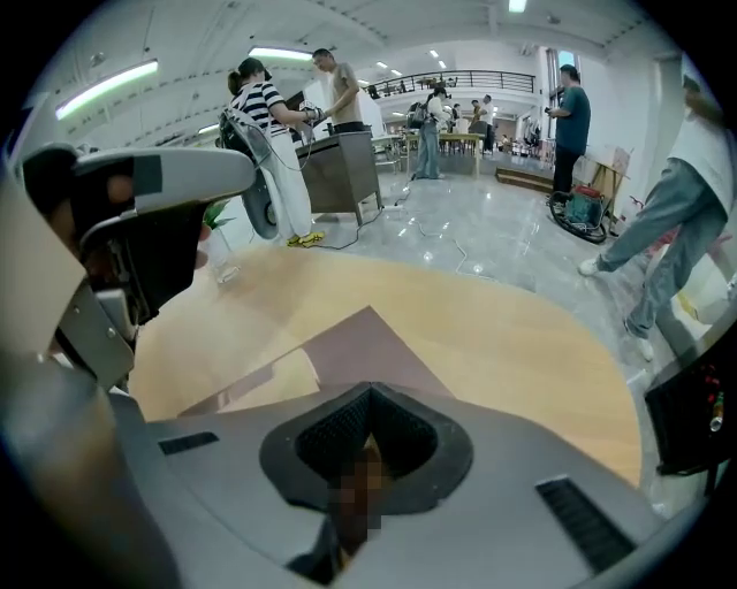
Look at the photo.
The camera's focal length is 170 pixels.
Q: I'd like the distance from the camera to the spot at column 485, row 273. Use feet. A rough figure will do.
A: 3
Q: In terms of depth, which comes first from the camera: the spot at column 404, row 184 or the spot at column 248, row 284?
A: spot at column 248, row 284
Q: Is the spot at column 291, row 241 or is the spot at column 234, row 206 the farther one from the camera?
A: spot at column 234, row 206
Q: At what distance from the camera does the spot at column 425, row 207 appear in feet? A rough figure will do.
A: 5
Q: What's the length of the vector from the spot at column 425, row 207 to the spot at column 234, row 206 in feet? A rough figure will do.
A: 9
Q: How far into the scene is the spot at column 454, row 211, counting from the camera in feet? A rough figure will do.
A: 5
